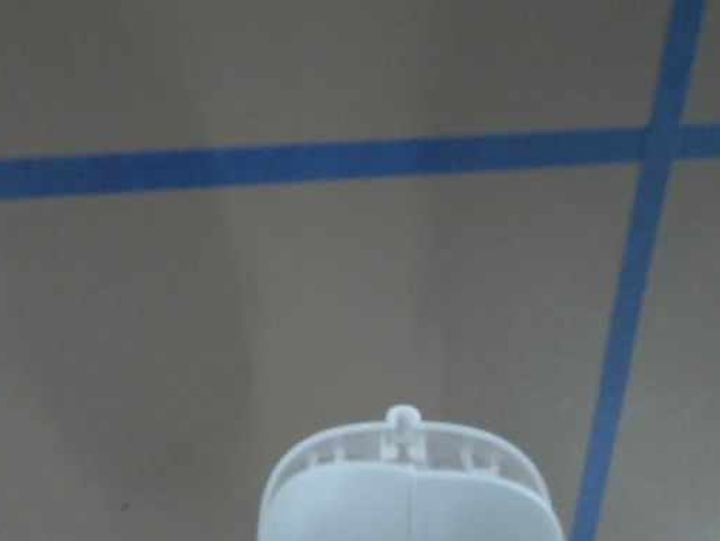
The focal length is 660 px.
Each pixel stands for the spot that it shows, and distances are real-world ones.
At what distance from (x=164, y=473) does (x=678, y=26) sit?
0.684 ft

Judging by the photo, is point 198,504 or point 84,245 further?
point 198,504

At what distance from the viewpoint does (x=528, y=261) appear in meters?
0.211

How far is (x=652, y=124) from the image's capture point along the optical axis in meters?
0.203

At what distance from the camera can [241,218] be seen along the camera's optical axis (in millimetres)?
188

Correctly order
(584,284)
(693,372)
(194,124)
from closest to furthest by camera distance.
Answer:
(194,124) → (584,284) → (693,372)

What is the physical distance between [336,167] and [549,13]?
0.237 feet

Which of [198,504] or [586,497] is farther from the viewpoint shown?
[586,497]

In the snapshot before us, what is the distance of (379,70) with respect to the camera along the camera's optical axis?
183 mm

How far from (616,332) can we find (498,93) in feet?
0.305

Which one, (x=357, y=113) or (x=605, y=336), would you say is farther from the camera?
(x=605, y=336)

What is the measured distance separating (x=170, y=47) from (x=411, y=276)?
9.4 cm

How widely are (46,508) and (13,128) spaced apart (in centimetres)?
12.3

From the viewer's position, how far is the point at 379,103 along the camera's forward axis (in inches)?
7.32

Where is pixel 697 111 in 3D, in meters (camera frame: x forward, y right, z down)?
(0.204, 0.103, -0.048)

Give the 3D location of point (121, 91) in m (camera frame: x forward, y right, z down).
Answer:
(0.170, -0.061, -0.046)

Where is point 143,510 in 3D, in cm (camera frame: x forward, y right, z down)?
(21.7, -7.3, 8.0)

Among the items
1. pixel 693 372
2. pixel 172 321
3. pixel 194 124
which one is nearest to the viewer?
pixel 194 124

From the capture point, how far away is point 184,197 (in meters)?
0.183

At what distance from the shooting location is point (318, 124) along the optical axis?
18.5 centimetres

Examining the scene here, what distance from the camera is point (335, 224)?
0.640 ft

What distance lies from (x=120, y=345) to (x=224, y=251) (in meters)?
0.043

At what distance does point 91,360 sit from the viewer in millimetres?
196
